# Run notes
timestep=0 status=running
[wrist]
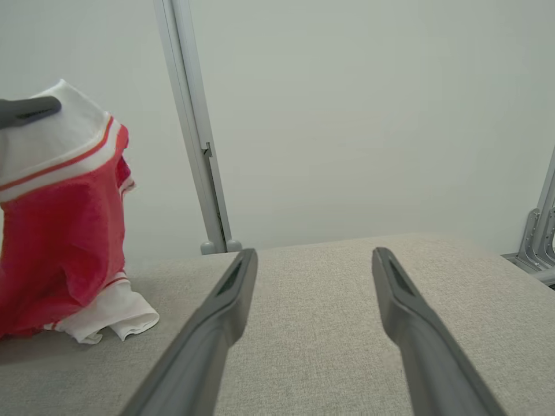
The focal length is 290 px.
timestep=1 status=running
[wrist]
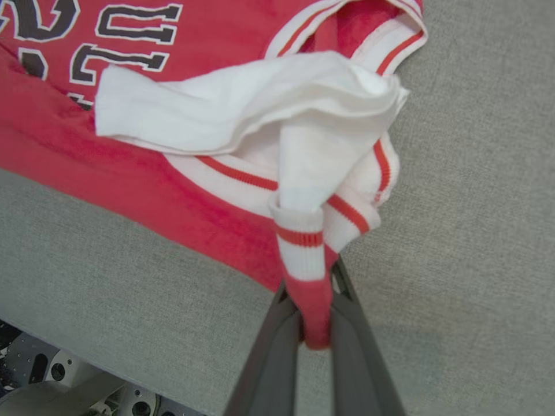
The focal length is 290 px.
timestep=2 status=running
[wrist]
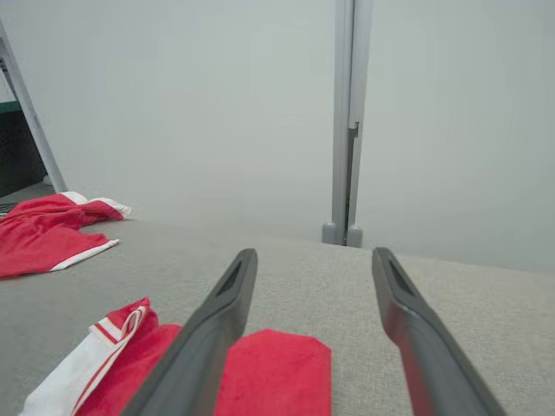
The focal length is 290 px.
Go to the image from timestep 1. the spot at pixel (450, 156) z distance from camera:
159 millimetres.
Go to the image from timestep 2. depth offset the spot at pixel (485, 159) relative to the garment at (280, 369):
372 millimetres.
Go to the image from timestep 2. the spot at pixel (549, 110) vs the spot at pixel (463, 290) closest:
The spot at pixel (463, 290).
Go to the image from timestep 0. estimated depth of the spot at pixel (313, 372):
232 millimetres.
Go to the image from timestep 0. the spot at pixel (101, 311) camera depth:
308 millimetres.
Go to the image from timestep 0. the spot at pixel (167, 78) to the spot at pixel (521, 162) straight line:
979 millimetres.
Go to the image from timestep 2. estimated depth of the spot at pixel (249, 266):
98 millimetres.
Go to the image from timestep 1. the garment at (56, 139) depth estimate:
163 millimetres.
